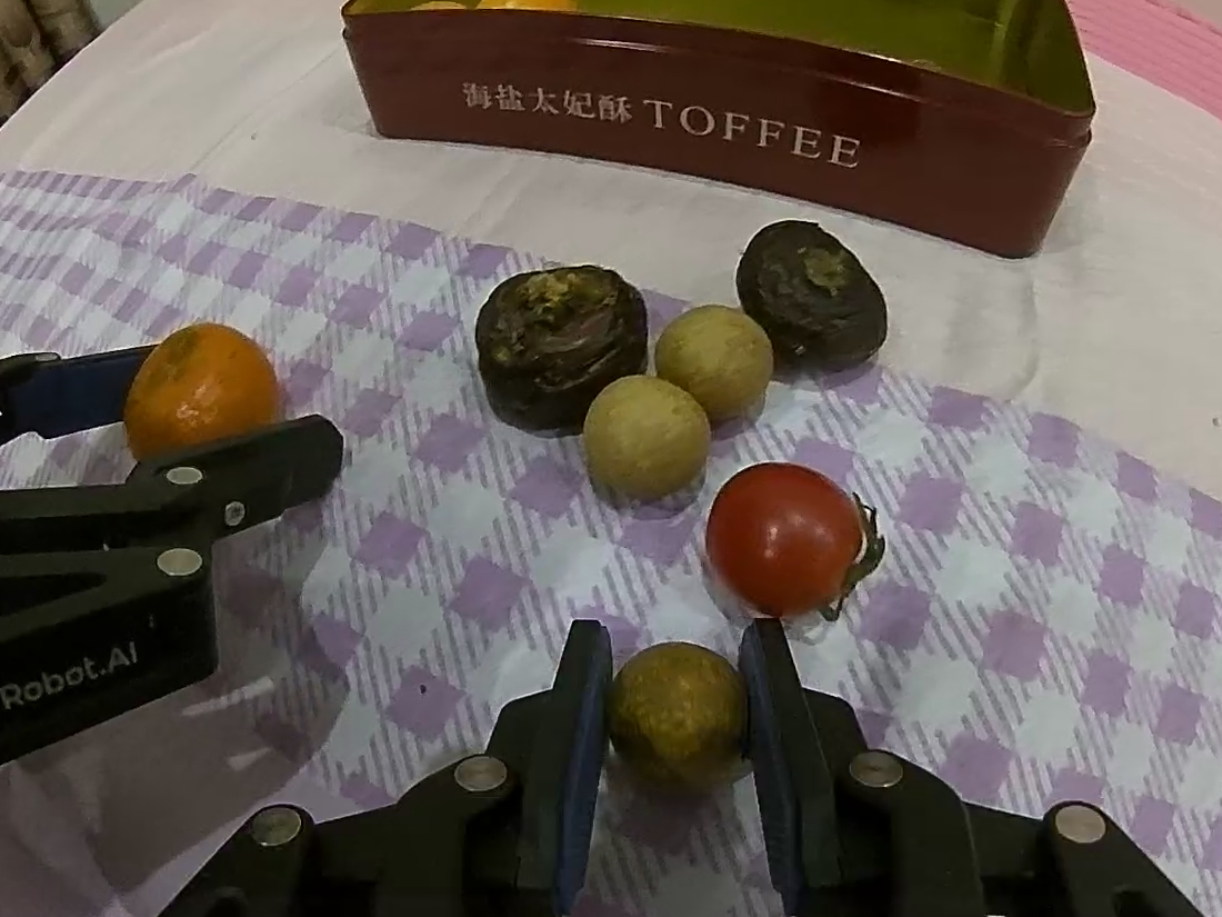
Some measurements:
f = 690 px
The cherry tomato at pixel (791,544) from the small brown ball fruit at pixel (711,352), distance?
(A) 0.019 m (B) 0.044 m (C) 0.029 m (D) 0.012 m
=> (B)
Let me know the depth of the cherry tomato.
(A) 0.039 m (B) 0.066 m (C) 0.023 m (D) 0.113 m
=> (D)
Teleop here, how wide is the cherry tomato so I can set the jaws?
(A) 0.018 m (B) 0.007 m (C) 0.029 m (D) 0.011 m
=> (C)
